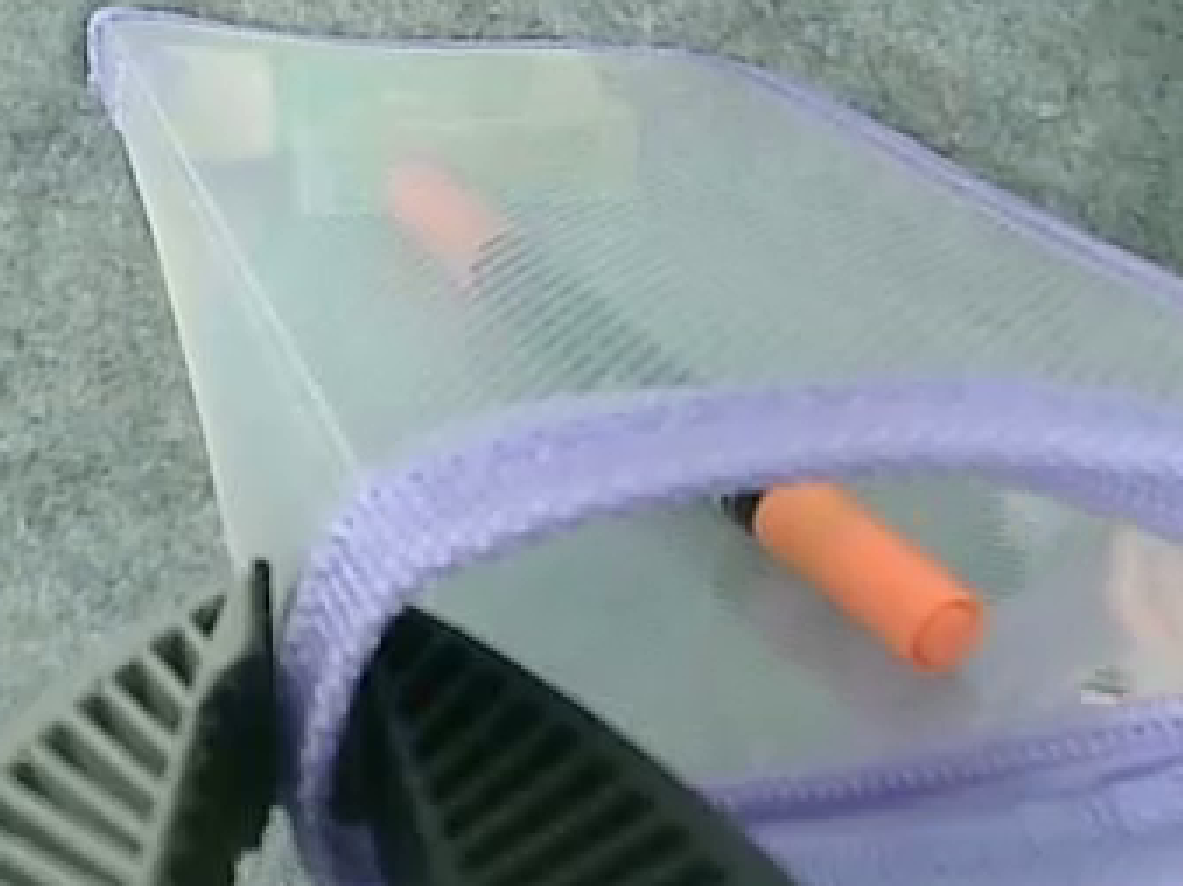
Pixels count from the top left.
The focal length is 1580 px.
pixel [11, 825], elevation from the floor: 0.19 m.
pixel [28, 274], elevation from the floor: 0.00 m.
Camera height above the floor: 0.29 m.
